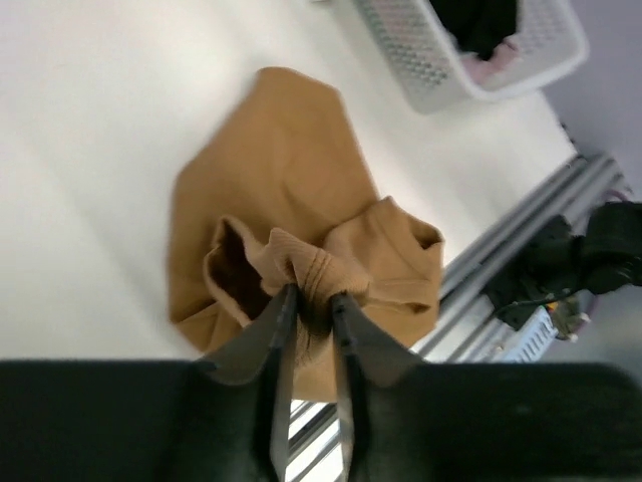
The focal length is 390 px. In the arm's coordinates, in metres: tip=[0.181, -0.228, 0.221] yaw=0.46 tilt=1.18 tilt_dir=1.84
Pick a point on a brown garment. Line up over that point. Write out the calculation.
Brown garment: at (277, 188)
Where the gripper would land: (317, 295)
Error right in the image ≈ 0.042 m (as if seen from straight overhead; perspective puts the point's pixel left of the landing spot)
Error up in the image ≈ 0.128 m
Image right, in the arm's axes = (cos(yaw), sin(yaw)) = (cos(0.46), sin(0.46)) = (0.896, 0.444)
Image up, in the arm's axes = (-sin(yaw), cos(yaw)) = (-0.444, 0.896)
Move = error right · image right + error up · image up = 0.042 · (0.896, 0.444) + 0.128 · (-0.444, 0.896) = (-0.019, 0.133) m
Goal = tip + move = (0.181, -0.228) + (-0.019, 0.133) = (0.162, -0.095) m
Length of the move = √((-0.019)² + 0.133²) = 0.134 m
Lined up before moving (within 0.02 m)? 0.134 ≥ 0.02, so no
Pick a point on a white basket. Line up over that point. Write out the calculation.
White basket: at (411, 35)
Where the gripper would land: (317, 295)
Error right in the image ≈ 0.177 m
Error up in the image ≈ 0.323 m
Image right, in the arm's axes = (cos(yaw), sin(yaw)) = (cos(0.46), sin(0.46)) = (0.896, 0.444)
Image up, in the arm's axes = (-sin(yaw), cos(yaw)) = (-0.444, 0.896)
Move = error right · image right + error up · image up = 0.177 · (0.896, 0.444) + 0.323 · (-0.444, 0.896) = (0.015, 0.368) m
Goal = tip + move = (0.181, -0.228) + (0.015, 0.368) = (0.196, 0.140) m
Length of the move = √(0.015² + 0.368²) = 0.368 m
Lined up before moving (within 0.02 m)? 0.368 ≥ 0.02, so no
